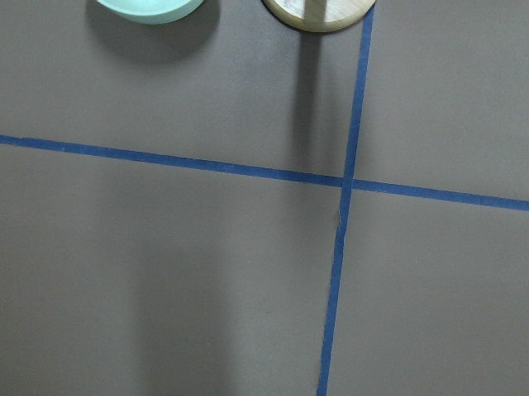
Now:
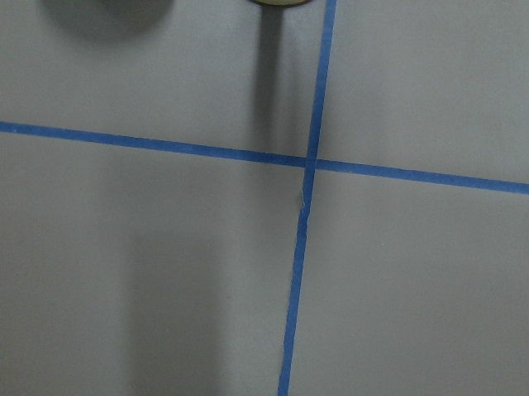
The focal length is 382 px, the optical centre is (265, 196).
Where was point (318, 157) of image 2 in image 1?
[355, 177]
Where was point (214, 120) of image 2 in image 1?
[255, 140]
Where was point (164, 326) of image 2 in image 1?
[205, 340]
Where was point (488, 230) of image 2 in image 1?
[516, 248]
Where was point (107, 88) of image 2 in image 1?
[152, 109]
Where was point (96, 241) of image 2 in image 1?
[139, 257]
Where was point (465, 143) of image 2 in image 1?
[494, 164]
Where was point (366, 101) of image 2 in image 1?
[400, 124]
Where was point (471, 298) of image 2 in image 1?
[501, 313]
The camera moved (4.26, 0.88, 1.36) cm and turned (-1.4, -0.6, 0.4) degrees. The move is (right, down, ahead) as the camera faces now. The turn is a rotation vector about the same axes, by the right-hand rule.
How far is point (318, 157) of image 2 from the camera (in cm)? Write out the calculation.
In image 1: (355, 177)
Lens distortion: small
Corrected for the turn = (355, 177) rotated by (1.4, 0.6, -0.4) degrees = (359, 167)
Parallax in x = 359 - 318 = 41 px
Pixels from centre = 359 - 265 = 94 px
Depth = (focal length · move right - pixels from centre · move ahead) / parallax = (382 · 4.26 - 94 · 1.36) / 41 = (1627.32 - 127.84) / 41 = 1499.48 / 41 = 36.6 cm
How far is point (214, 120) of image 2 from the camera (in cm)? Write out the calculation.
In image 1: (255, 140)
Lens distortion: small
Corrected for the turn = (255, 140) rotated by (1.4, 0.6, -0.4) degrees = (259, 131)
Parallax in x = 259 - 214 = 45 px
Pixels from centre = 259 - 265 = -6 px
Depth = (focal length · move right - pixels from centre · move ahead) / parallax = (382 · 4.26 - (-6) · 1.36) / 45 = (1627.32 - (-8.16)) / 45 = 1635.48 / 45 = 36.3 cm
